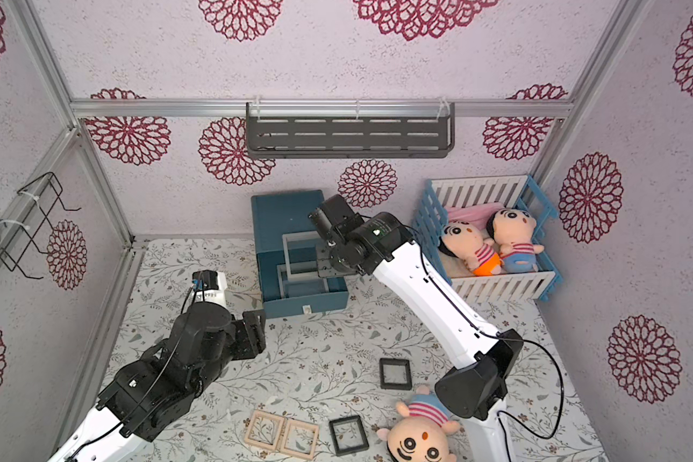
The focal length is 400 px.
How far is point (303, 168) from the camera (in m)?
1.11
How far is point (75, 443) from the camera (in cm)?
43.5
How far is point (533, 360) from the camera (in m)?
0.98
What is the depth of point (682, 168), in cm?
70.9
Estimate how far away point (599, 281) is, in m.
0.91
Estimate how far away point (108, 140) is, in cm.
103.3
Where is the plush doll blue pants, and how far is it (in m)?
(512, 229), 1.039 m
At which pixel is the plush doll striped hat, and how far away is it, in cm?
(416, 441), 76.4 cm
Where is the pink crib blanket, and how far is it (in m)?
(481, 213), 1.140 m
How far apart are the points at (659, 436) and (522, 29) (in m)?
0.85
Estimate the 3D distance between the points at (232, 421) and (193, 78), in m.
0.78
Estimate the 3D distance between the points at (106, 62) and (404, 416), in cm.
100.4
